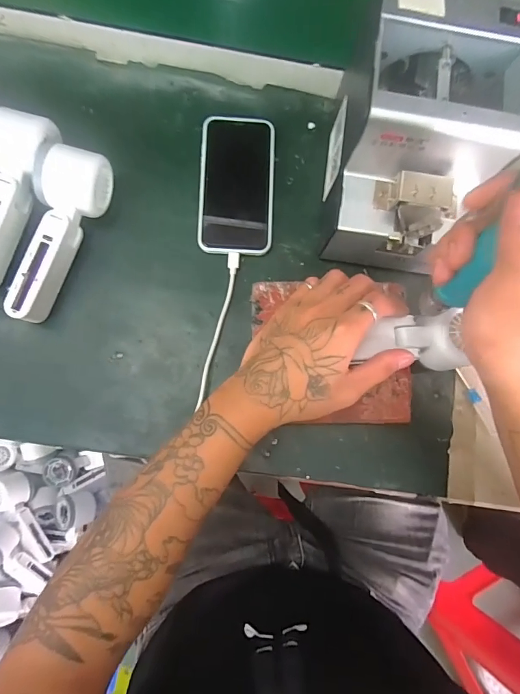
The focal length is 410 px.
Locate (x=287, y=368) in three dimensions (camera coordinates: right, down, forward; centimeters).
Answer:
(2.1, 1.7, 31.3)

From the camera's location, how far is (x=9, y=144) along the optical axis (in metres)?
0.370

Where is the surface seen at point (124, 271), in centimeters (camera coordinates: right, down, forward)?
(-13.7, -7.7, 41.6)

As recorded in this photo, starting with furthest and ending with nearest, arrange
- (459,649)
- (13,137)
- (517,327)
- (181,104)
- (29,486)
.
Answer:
(459,649)
(29,486)
(181,104)
(13,137)
(517,327)

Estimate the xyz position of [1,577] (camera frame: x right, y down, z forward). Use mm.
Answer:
(-439, 391, 694)

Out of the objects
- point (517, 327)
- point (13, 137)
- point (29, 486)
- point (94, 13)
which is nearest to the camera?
point (517, 327)

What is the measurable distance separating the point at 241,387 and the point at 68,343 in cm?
18.9

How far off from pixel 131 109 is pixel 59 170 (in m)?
0.122

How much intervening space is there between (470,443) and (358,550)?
22.9cm

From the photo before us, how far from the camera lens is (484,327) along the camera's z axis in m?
0.254

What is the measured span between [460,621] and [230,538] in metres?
0.754

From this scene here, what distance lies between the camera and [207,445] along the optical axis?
12.19 inches

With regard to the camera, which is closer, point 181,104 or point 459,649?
point 181,104

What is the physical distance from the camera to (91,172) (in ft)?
1.226

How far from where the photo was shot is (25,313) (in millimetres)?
367

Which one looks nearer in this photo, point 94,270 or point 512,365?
point 512,365

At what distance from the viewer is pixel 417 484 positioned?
404 millimetres

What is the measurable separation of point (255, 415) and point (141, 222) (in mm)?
240

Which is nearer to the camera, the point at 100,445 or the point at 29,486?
the point at 100,445

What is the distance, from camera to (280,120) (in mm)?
437

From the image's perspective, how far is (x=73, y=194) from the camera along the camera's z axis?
0.377 meters

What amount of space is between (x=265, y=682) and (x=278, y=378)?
8.74 inches

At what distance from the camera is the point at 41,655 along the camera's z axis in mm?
270
